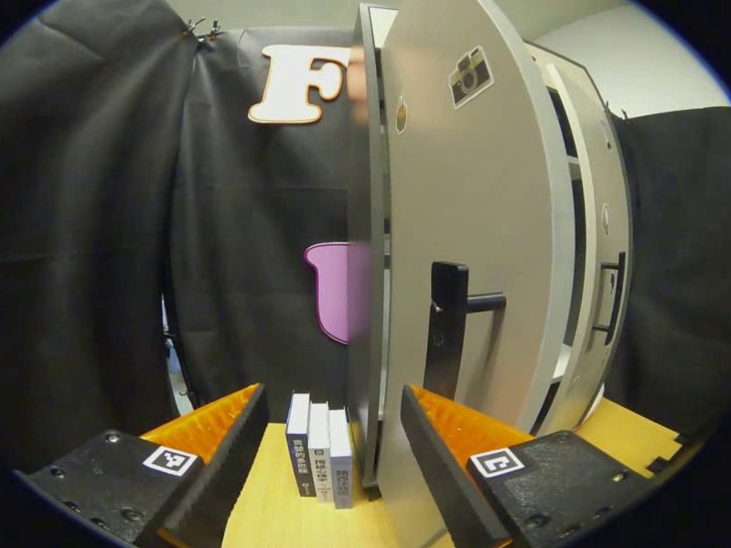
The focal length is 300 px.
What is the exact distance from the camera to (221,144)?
0.576m

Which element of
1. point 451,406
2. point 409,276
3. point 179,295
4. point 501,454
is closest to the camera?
point 501,454

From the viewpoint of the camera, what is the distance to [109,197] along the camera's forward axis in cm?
33.3

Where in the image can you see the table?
[295, 531]

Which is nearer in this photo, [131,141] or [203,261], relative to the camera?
[131,141]

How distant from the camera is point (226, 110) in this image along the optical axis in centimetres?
56.3

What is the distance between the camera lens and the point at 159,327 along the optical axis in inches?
19.53

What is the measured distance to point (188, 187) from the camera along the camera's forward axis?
0.550 m

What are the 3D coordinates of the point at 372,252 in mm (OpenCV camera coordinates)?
(9, -29, 335)

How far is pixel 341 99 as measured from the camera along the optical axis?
603 mm

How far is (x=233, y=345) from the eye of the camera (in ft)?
2.109

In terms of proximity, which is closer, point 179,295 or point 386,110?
point 386,110

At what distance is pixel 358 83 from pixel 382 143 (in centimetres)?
17.6

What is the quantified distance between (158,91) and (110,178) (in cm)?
27.9

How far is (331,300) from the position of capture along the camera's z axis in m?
0.681

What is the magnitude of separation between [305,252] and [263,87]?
0.504 m

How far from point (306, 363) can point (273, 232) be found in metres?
0.374

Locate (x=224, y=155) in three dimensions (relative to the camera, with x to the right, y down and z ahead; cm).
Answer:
(-33.0, -32.1, 58.2)
